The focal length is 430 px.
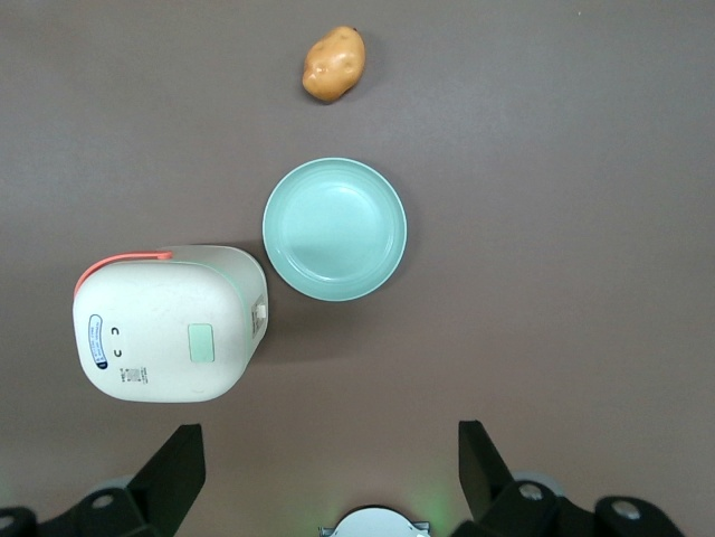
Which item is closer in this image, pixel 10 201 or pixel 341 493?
pixel 10 201

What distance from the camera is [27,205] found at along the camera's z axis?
0.623 metres

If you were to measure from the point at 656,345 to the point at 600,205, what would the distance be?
0.239 meters

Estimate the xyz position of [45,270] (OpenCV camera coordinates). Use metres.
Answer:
(-0.479, 0.001, 0.644)

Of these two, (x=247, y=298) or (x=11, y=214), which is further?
(x=11, y=214)

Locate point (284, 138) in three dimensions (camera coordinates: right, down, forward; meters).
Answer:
(-0.108, -0.182, 0.596)

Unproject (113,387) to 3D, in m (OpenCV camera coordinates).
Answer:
(-0.281, 0.133, 0.481)

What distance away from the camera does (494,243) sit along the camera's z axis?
623 millimetres

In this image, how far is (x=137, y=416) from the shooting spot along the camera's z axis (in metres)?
0.696

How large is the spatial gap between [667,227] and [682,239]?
0.097ft

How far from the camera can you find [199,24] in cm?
56.6

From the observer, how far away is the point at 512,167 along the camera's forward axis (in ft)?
1.964

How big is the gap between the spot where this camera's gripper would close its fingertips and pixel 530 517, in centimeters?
8.2

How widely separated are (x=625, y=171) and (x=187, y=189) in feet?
2.030

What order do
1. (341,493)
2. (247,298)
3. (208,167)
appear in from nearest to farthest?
(247,298)
(208,167)
(341,493)

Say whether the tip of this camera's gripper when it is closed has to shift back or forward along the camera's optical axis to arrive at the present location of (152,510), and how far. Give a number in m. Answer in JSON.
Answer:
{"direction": "back", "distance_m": 0.049}

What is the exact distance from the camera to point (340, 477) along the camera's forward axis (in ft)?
2.339

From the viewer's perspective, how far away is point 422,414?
68.5 cm

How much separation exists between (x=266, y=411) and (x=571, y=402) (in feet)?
1.589

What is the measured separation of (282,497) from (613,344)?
1.940ft

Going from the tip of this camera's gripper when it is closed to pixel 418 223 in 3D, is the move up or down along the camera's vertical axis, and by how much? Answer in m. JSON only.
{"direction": "up", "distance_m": 0.119}

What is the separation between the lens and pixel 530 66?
570 millimetres

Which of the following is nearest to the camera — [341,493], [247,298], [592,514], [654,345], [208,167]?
[592,514]

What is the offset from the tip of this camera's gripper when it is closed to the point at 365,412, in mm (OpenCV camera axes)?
(15, 174, 531)

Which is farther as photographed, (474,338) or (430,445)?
(430,445)

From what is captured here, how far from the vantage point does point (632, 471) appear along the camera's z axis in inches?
27.59

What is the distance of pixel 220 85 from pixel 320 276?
11.66 inches
